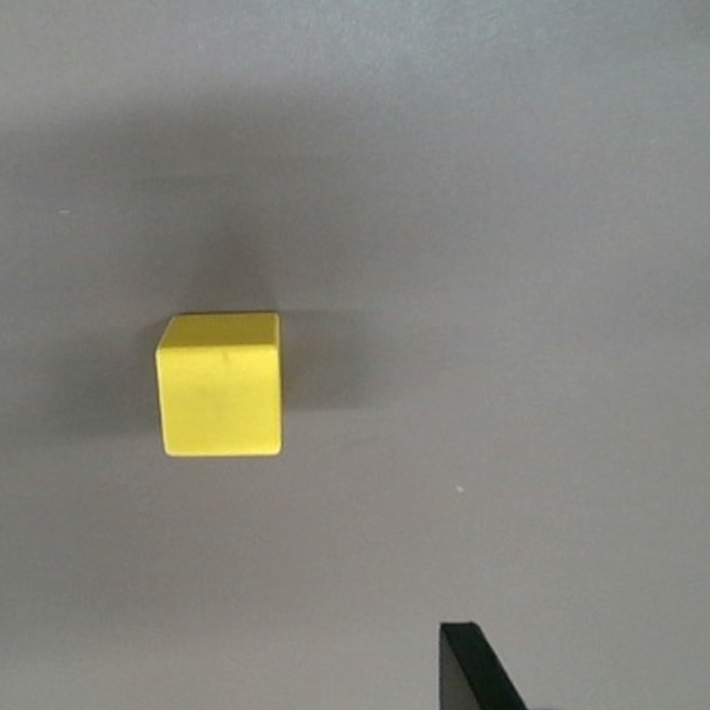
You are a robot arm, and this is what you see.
How much more must the gripper move forward for its fingers to be level with the yellow block?
Answer:
150 millimetres forward.
Alignment to the yellow block, two components please: lateral and vertical.
Answer:
Shift 8 millimetres to the left and 44 millimetres up.
